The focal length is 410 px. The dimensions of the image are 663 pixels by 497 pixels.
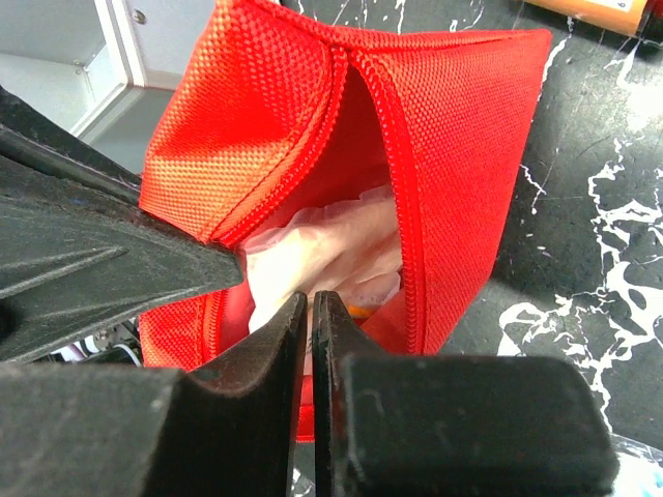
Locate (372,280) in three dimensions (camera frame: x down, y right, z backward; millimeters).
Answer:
(11, 16, -160)

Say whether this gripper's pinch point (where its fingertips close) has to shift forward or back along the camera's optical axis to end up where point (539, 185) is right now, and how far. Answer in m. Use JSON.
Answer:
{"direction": "forward", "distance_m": 0.037}

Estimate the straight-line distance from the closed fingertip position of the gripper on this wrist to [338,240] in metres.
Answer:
0.027

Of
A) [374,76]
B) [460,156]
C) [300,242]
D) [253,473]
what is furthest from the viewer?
[300,242]

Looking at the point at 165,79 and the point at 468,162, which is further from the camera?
the point at 165,79

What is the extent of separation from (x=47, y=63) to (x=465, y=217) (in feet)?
1.352

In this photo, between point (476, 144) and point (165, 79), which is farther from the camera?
point (165, 79)

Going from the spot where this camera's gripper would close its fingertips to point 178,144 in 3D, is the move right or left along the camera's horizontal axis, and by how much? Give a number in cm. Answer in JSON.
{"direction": "left", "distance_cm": 2.8}

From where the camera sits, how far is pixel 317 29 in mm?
82

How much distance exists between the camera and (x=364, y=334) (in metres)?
0.099

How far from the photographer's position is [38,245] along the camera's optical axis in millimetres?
104

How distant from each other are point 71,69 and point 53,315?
14.05 inches

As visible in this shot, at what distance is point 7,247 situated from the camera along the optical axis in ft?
0.339

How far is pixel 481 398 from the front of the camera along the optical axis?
0.032 m

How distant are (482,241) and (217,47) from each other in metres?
0.093

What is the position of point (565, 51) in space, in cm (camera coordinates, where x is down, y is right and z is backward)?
(-8.5, 9.9, -17.1)

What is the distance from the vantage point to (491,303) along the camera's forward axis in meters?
0.209

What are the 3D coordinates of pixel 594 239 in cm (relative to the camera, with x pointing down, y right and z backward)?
(-0.6, 11.5, -17.8)

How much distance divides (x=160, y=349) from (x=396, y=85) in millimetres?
109

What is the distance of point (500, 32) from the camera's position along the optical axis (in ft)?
0.413

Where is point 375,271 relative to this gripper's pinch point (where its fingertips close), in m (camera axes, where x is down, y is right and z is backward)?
(-0.009, 0.025, -0.008)

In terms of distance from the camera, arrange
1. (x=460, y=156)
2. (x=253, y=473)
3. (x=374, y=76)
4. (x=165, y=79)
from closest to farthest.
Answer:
1. (x=253, y=473)
2. (x=374, y=76)
3. (x=460, y=156)
4. (x=165, y=79)

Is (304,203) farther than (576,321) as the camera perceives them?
No

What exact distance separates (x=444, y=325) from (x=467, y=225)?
3.2cm

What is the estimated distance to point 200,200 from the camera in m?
0.101

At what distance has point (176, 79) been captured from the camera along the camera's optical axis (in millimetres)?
175

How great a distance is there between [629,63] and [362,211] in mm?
125
